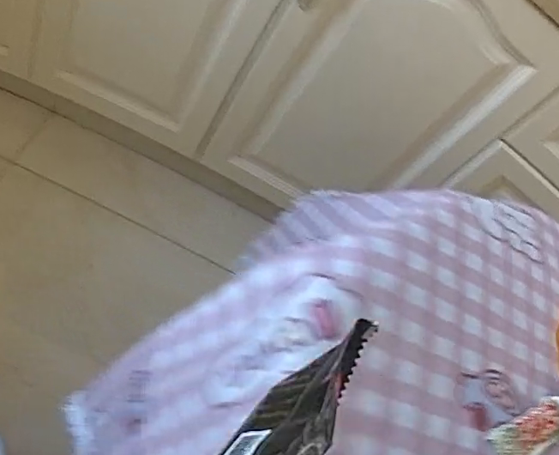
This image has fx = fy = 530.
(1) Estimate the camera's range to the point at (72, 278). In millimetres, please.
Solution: The depth is 929 millimetres.
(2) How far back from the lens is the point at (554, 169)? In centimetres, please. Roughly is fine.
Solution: 83 centimetres from the camera.
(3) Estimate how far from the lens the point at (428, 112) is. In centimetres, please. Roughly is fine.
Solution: About 84 centimetres.
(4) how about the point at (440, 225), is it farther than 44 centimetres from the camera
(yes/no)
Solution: No.
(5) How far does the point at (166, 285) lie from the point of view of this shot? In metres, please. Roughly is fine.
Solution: Depth: 1.01 metres.
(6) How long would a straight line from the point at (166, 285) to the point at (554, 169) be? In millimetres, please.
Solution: About 752 millimetres, straight-line.
